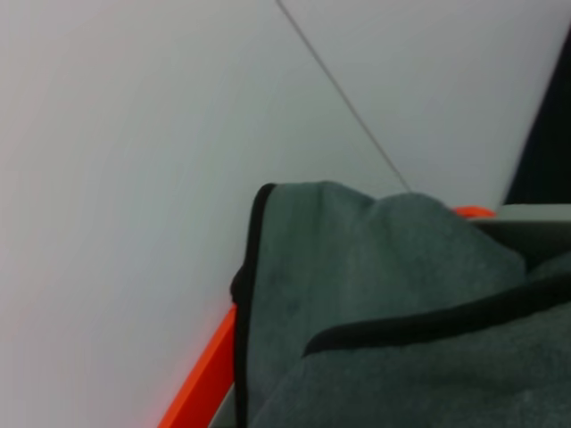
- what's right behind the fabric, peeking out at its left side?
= A bright orange-red strip is partly hidden behind the fabric on its left.
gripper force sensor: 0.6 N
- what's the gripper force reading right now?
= 0.6 N
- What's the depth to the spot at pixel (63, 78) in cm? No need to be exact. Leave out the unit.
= 25
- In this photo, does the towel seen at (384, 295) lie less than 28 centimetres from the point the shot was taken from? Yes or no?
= yes
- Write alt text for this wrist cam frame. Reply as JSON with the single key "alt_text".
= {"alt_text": "Close-up of grey-green cloth with black edging in front of a pale surface, with bits of bright orange-red showing behind it"}
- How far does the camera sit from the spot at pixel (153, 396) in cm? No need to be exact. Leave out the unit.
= 29
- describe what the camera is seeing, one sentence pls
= A folded grey-green cloth with black trim fills the lower right, with orange-red parts beside it and a plain pale surface with a thin dark line behind.
